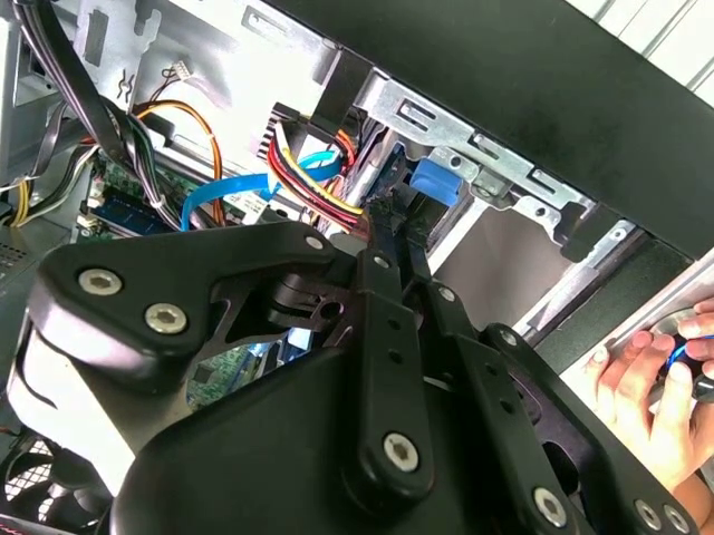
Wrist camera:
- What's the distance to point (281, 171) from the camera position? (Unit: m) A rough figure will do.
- 0.16 m.
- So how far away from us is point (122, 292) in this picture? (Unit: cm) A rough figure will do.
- 7 cm.
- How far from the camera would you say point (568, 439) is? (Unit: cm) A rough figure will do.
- 10 cm.
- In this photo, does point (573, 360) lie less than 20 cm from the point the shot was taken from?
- Yes.
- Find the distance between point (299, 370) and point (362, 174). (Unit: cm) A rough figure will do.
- 10 cm.
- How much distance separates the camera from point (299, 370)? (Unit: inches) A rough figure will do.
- 3 in.
